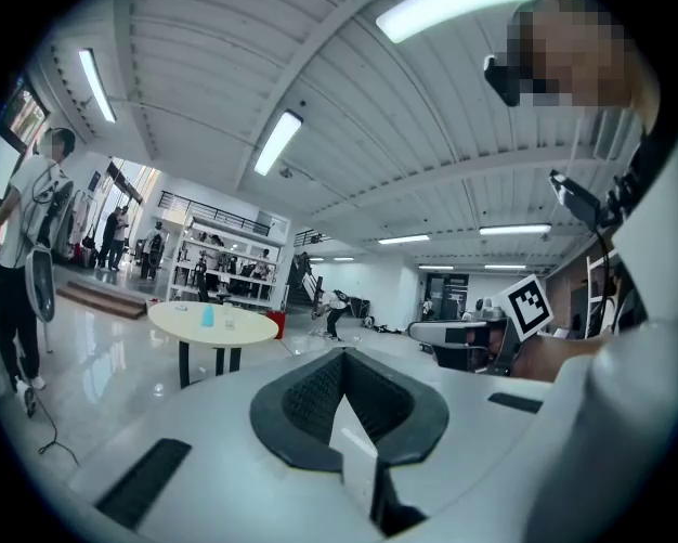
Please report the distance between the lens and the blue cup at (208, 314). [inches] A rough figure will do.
About 34 in from the camera.
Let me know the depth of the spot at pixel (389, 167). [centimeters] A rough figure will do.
198 cm from the camera.
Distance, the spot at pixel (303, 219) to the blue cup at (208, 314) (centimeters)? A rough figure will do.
Roughly 354 cm in a straight line.
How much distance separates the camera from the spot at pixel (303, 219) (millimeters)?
Maybe 4030 mm.
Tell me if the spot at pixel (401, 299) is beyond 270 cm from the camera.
yes
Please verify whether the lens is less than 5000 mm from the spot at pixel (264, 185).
yes
